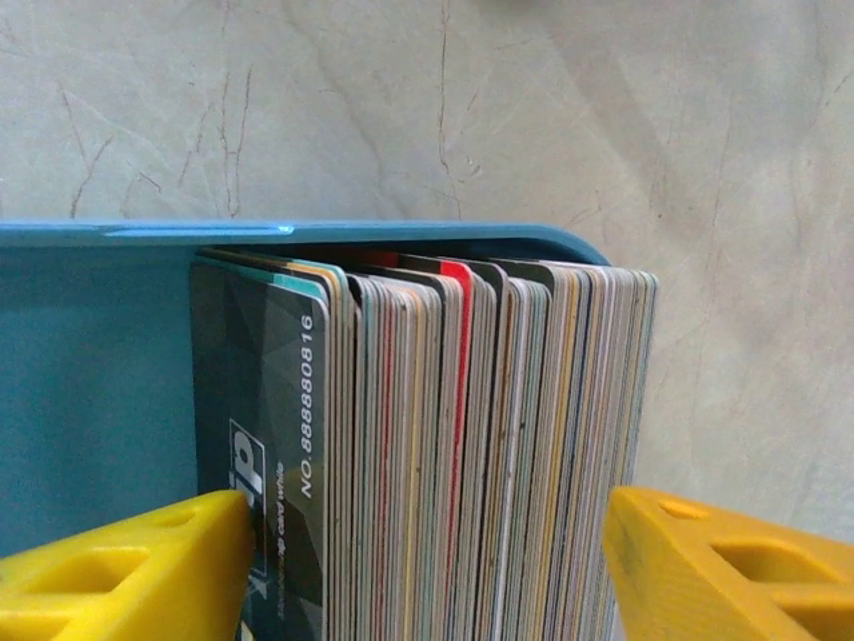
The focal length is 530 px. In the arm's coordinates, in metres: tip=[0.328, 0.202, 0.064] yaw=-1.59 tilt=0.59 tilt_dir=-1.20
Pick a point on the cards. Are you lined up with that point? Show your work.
Cards: at (427, 441)
Spot straight below the gripper: (429, 520)
Gap right in the image ≈ -0.005 m
Gap up in the image ≈ 0.019 m
Image right, in the arm's axes = (cos(yaw), sin(yaw)) = (cos(-1.59), sin(-1.59)) = (-0.019, -1.000)
Image up, in the arm's axes = (-sin(yaw), cos(yaw)) = (1.000, -0.019)
Move = gap right × image right + gap up × image up = -0.005 × (-0.019, -1.000) + 0.019 × (1.000, -0.019) = (0.019, 0.005) m
Target = tip + move = (0.328, 0.202) + (0.019, 0.005) = (0.347, 0.207) m
Length of the move = √(0.019² + 0.005²) = 0.01965 m
Lined up (within 0.02 m)? 0.01965 < 0.02, so yes
